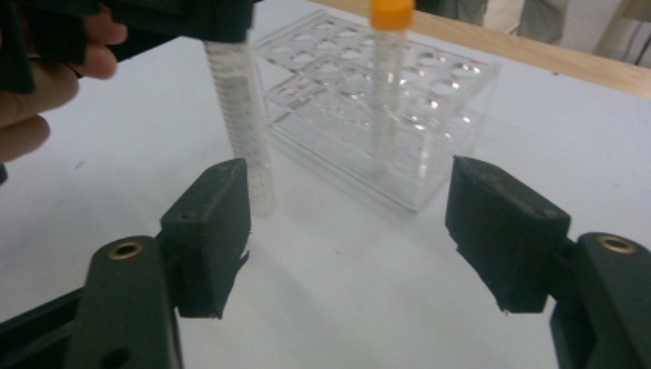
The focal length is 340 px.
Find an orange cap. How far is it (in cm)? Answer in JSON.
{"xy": [392, 22], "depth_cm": 15.9}
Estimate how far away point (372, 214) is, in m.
0.227
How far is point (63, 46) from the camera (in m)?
0.134
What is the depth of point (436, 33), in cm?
43.6
